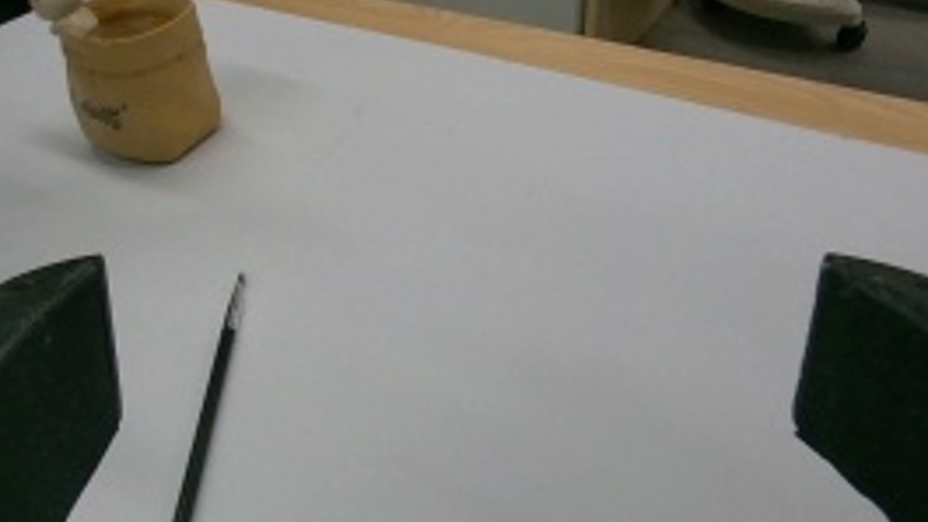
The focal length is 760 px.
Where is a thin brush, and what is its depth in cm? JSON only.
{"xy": [201, 439], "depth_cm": 27.4}
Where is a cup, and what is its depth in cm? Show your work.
Location: (138, 75)
Edges: (72, 93), (205, 59)
Apparent size = √((205 - 72)² + (93 - 59)²) = 137 px
True size ≈ 7.3 cm
Depth = focal length × true size / apparent size = 760 × 7.3 / 137 = 40.5 cm
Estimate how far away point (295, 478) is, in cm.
26.2
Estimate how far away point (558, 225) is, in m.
0.358
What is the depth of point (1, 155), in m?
0.455
